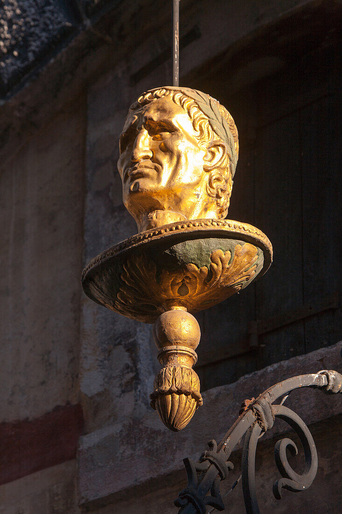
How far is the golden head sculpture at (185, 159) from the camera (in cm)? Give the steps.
Edge pixels: (177, 87), (177, 221)
Actual size: about 31.2 cm
Apparent size = 221 - 87 = 134 px
Focal length: about 2130 px
Distance = focal length * actual size / apparent size = 2130 * 31.2 / 134 = 495.9 cm
